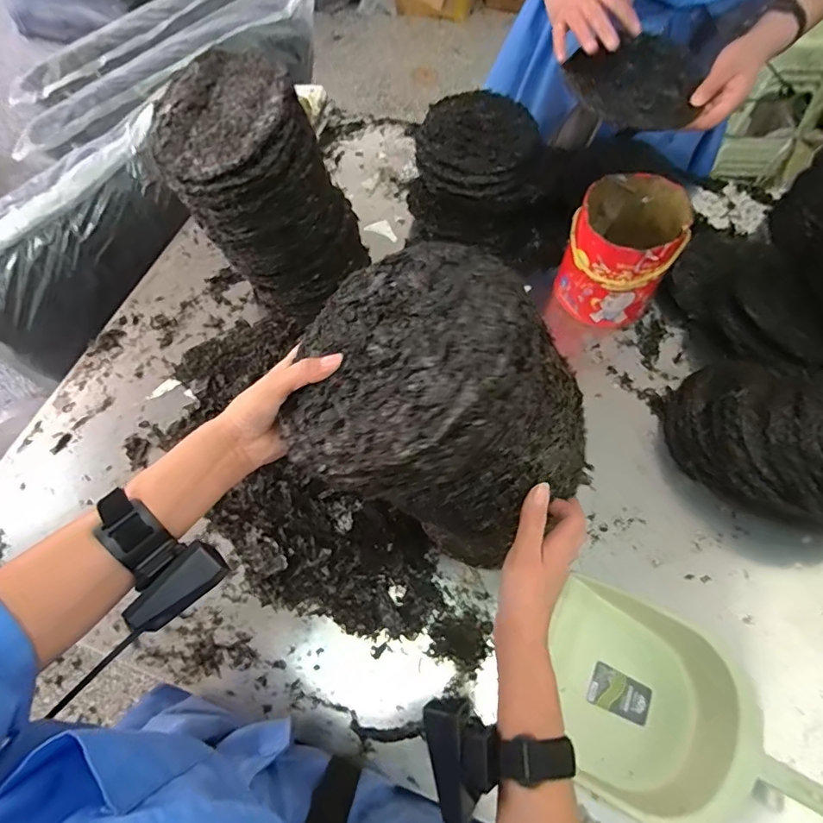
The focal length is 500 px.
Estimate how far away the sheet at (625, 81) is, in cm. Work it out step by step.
Endpoints: (563, 74), (704, 74)
True size ~ 20.0 cm
Size in pixels = 704 - 563 = 141 px
Distance from the camera = focal length * true size / size in pixels = 500 * 20.0 / 141 = 70.9 cm
